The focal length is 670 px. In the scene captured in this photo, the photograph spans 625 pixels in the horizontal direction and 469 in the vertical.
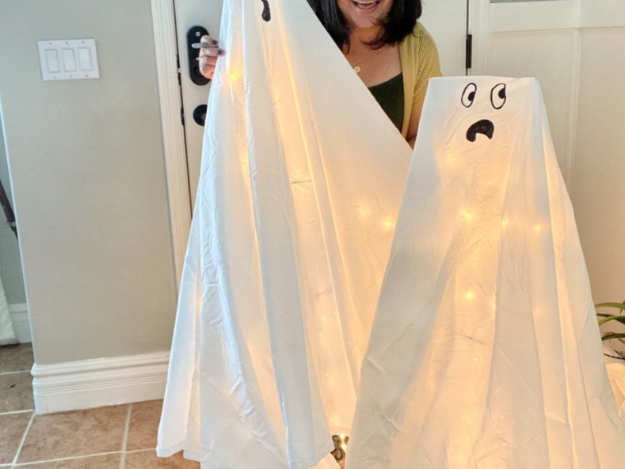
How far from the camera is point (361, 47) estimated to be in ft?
5.70

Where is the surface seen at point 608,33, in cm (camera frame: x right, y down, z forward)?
(84, -57, 190)

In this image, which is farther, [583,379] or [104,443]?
[104,443]

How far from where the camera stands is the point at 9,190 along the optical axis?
2568mm

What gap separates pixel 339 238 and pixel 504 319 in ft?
1.38

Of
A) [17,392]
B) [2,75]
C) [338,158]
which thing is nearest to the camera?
[338,158]

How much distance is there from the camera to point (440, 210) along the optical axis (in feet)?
4.40

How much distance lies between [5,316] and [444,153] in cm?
198

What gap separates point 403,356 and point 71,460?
1.09 m

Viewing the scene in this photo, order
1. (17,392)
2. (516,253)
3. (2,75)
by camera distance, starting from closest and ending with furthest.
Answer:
(516,253) < (2,75) < (17,392)

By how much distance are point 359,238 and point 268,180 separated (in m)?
0.29

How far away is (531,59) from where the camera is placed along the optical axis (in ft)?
6.76

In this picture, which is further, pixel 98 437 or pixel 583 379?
pixel 98 437

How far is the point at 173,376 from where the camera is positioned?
159cm

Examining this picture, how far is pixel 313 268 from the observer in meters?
1.46

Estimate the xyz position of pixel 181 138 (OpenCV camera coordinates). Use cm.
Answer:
(-39, -29, 199)

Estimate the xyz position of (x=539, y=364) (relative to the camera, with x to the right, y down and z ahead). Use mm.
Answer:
(424, 241, 1267)

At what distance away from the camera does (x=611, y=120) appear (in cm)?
193

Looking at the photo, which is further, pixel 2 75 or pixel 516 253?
pixel 2 75

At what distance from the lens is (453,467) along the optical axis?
1.36 metres

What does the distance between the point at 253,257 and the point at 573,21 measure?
50.6 inches

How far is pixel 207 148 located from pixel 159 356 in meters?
0.94

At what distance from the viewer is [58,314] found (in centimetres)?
208
